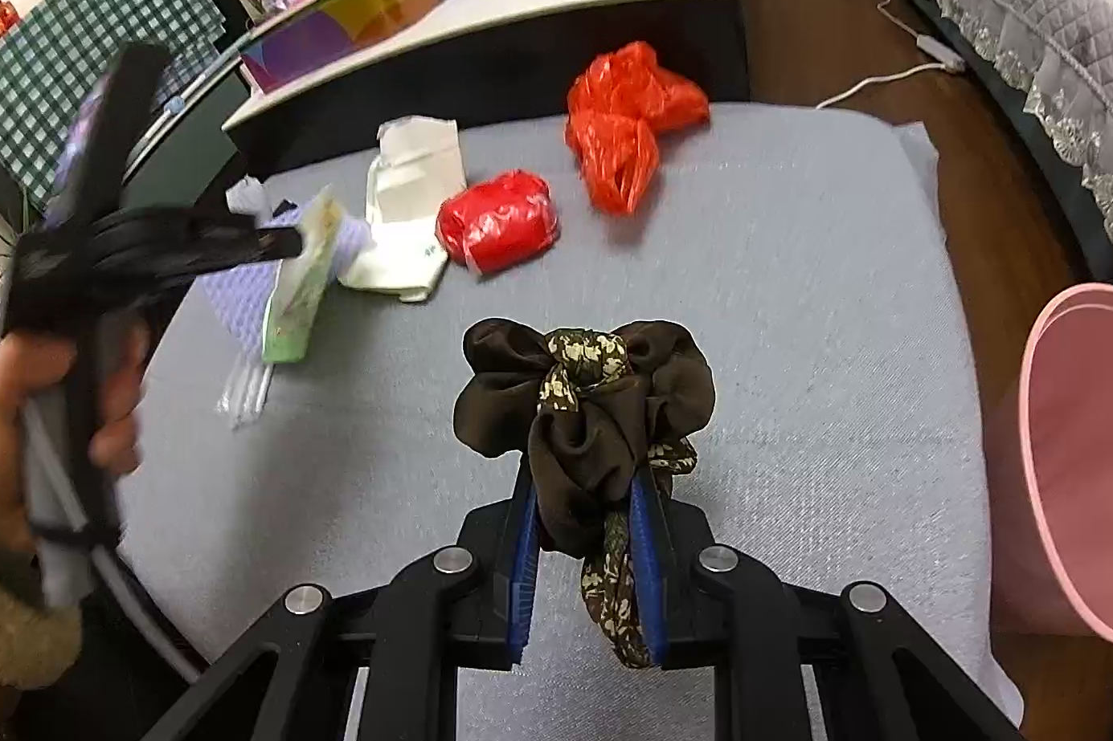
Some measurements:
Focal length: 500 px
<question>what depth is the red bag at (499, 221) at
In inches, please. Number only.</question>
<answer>11.1</answer>
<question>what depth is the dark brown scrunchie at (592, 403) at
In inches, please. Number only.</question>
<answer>4.3</answer>
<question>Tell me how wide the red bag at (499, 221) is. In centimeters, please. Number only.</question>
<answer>7.2</answer>
